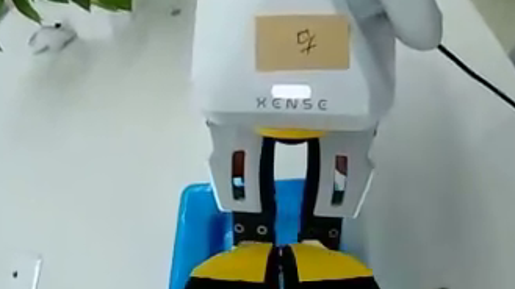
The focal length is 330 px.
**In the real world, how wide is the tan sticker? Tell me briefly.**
About 15mm, judging by the image.

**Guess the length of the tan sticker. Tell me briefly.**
Estimated 26mm.

